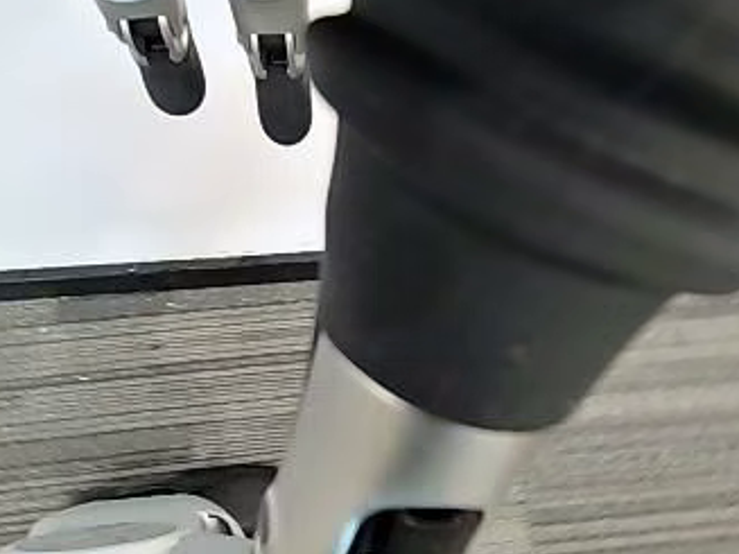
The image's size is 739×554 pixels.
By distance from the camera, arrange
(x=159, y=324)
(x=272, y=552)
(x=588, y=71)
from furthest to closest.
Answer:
(x=159, y=324) → (x=272, y=552) → (x=588, y=71)

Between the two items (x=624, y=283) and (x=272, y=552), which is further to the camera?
(x=272, y=552)

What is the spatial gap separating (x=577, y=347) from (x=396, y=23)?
0.035 meters

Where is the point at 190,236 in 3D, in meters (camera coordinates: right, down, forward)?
(-0.141, -0.032, 0.547)

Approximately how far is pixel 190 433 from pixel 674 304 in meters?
0.448

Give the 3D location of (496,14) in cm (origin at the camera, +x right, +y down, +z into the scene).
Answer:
(1.0, -2.0, 5.7)

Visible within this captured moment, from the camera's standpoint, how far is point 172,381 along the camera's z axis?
1.930 feet

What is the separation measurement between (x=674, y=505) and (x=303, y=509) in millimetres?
628

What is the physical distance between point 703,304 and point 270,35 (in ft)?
2.012

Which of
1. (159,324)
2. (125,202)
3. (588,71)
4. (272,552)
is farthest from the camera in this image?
(159,324)

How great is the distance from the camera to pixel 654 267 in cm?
6.7

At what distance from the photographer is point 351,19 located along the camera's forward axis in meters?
0.063

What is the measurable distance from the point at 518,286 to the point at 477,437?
19mm

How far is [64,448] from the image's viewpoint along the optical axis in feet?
1.850

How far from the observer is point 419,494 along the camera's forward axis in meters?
0.078

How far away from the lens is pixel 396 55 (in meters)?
0.061

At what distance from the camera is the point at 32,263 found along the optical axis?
551 millimetres

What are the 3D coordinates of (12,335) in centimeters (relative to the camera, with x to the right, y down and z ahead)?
(-30.2, 5.0, 57.9)

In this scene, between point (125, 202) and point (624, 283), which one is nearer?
point (624, 283)

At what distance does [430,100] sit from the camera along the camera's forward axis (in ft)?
0.199

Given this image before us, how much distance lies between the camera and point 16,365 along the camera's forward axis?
1.884 feet

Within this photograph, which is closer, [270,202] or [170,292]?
[270,202]

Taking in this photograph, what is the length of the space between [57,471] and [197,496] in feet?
0.383
